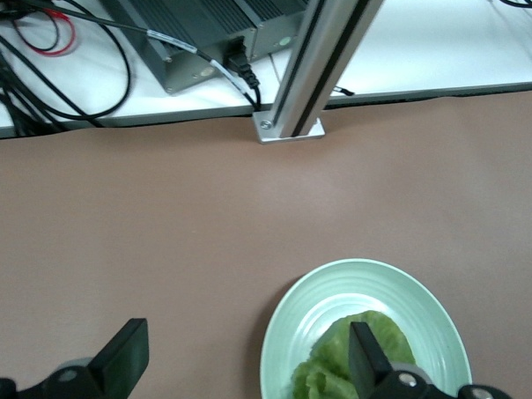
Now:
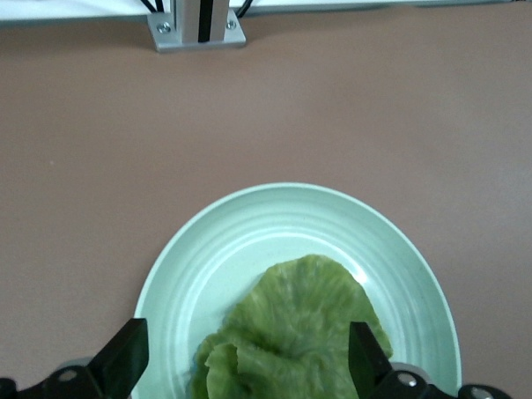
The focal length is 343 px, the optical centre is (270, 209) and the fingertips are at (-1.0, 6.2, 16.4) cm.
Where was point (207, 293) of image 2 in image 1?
[301, 335]
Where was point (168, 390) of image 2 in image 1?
[277, 398]
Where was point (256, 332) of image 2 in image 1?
[334, 363]
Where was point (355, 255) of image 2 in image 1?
[401, 312]
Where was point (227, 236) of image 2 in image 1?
[315, 294]
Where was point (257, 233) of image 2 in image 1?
[334, 293]
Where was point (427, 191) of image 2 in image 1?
[453, 260]
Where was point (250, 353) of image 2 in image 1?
[333, 379]
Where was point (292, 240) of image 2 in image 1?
[358, 299]
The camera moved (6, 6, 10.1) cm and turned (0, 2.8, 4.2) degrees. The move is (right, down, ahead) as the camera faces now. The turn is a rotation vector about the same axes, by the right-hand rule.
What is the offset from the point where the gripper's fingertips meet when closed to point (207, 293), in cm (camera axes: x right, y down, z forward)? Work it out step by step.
In image 1: (301, 335)
Lens distortion: small
With the camera's turn undone = (301, 335) rotated by (0, -2.8, -4.2) degrees = (293, 333)
Shift in x = 293 − 207 = 86 px
Pixels from centre = 293 − 270 = 23 px
Depth = (focal length × move right − pixels from centre × move ahead) / shift = (343 × 6 − 23 × 10.1) / 86 = (2058 − 232.3) / 86 = 1825.7 / 86 = 21.2 cm
Right of the camera = (x − centre x) × depth / focal length = (207 − 270) × 21.2 / 343 = -3.9 cm
Down from the camera = (y − centre y) × depth / focal length = (293 − 209) × 21.2 / 343 = 5.2 cm
Offset = (right, down, depth) − fingertips = (-3.9, 5.2, 21.2) − (-1.0, 6.2, 16.4) = (-2.9, -1.0, 4.8) cm
Would the fingertips close on that exact spot? no
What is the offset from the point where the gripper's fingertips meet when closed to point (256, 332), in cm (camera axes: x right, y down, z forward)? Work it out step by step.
In image 1: (334, 363)
Lens distortion: small
With the camera's turn undone = (334, 363) rotated by (0, -2.8, -4.2) degrees = (328, 357)
Shift in x = 328 − 256 = 72 px
Pixels from centre = 328 − 270 = 58 px
Depth = (focal length × move right − pixels from centre × move ahead) / shift = (343 × 6 − 58 × 10.1) / 72 = (2058 − 585.8) / 72 = 1472.2 / 72 = 20.4 cm
Right of the camera = (x − centre x) × depth / focal length = (256 − 270) × 20.4 / 343 = -0.8 cm
Down from the camera = (y − centre y) × depth / focal length = (332 − 209) × 20.4 / 343 = 7.3 cm
Offset = (right, down, depth) − fingertips = (-0.8, 7.3, 20.4) − (-1.0, 6.2, 16.4) = (0.2, 1.1, 4.0) cm
Would the fingertips close on that exact spot? no
